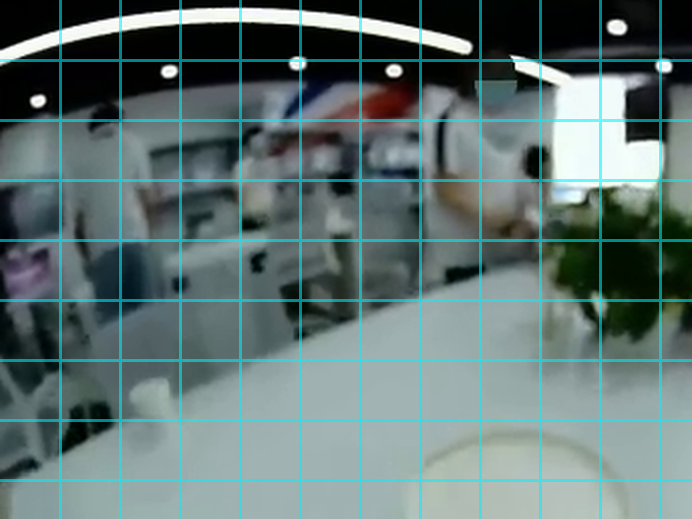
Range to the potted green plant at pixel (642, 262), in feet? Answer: The range from the camera to the potted green plant at pixel (642, 262) is 1.8 ft.
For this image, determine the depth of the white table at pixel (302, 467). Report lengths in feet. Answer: The white table at pixel (302, 467) is at a depth of 1.7 ft.
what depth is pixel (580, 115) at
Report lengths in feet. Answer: Pixel (580, 115) is at a depth of 17.2 ft.
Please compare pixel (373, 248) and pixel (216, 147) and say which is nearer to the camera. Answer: From the camera's viewpoint, the closer of pixel (373, 248) and pixel (216, 147) is pixel (373, 248).
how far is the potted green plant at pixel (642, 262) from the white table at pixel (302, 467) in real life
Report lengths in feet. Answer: The white table at pixel (302, 467) and the potted green plant at pixel (642, 262) are 1.9 ft apart.
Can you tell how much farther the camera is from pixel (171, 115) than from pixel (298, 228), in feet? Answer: Taking pixel (298, 228) as the reference, pixel (171, 115) is farther away by 5.1 ft.
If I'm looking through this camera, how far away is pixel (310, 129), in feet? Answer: By my estimate, pixel (310, 129) is 17.4 ft from the camera.
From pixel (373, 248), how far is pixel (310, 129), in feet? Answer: The distance from pixel (373, 248) to pixel (310, 129) is 10.4 ft.
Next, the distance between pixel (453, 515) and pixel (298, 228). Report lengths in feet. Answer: As the crow flies, pixel (453, 515) to pixel (298, 228) is 9.3 ft.
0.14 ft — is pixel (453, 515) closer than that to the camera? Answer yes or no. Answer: no
